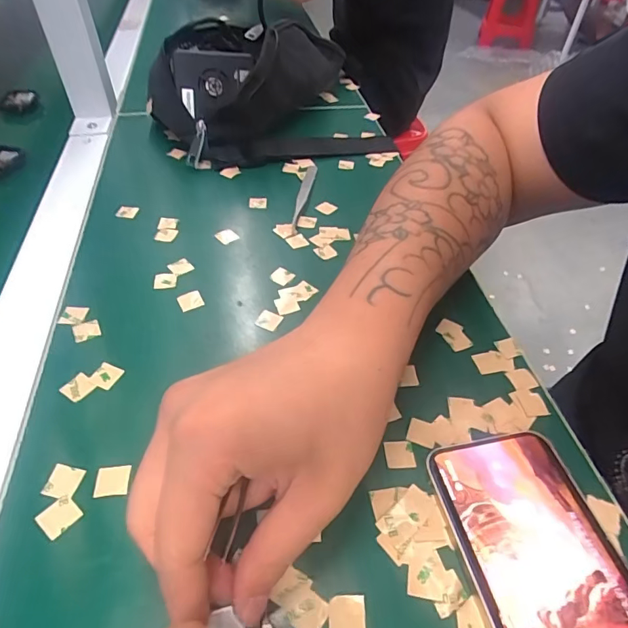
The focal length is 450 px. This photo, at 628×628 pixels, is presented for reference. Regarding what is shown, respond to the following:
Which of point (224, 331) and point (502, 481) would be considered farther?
point (224, 331)

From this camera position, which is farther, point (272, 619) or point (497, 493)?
point (497, 493)

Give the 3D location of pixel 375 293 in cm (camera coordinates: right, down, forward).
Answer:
(2.9, -1.0, 20.9)

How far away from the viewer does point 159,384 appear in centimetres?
26.8

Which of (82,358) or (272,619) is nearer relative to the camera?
(272,619)

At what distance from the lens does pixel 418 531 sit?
0.685 ft

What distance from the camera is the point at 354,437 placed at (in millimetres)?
172

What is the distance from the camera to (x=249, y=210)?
1.309 ft

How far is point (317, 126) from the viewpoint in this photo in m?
0.546

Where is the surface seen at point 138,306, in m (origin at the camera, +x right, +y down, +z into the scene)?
(-0.120, -0.005, 0.310)

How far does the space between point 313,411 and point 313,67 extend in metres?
0.514

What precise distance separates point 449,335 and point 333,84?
0.440 meters

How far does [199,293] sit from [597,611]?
27.6 centimetres

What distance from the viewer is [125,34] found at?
0.776 meters

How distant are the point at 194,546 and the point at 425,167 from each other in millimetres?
246

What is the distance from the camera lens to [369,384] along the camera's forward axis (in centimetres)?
17.9

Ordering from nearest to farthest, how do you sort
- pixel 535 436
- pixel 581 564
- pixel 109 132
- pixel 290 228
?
pixel 581 564, pixel 535 436, pixel 290 228, pixel 109 132

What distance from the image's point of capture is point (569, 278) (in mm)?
1390

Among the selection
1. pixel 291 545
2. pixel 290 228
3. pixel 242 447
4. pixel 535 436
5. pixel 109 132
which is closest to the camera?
pixel 242 447

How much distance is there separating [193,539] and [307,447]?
0.048 m

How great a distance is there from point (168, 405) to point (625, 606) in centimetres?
20.6

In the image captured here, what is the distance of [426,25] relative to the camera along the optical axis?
1.090 m

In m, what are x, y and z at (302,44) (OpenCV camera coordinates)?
(-0.014, -0.318, 0.529)
